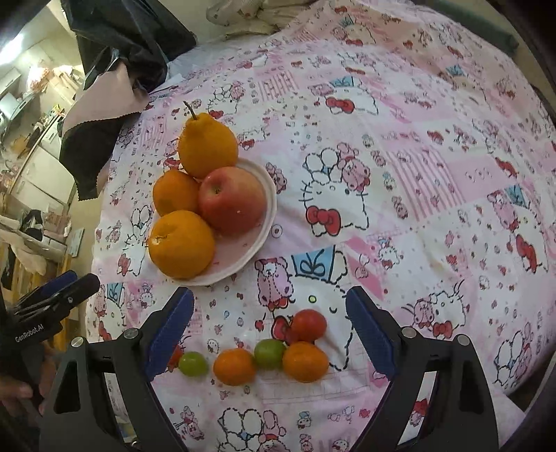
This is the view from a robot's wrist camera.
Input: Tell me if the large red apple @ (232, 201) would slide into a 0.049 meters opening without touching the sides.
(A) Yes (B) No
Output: B
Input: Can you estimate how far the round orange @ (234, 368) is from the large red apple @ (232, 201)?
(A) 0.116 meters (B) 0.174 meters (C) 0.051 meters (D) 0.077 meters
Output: B
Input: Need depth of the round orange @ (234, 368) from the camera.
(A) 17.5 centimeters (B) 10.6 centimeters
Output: A
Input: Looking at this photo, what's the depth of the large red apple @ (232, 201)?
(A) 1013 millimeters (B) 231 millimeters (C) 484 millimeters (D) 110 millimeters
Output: B
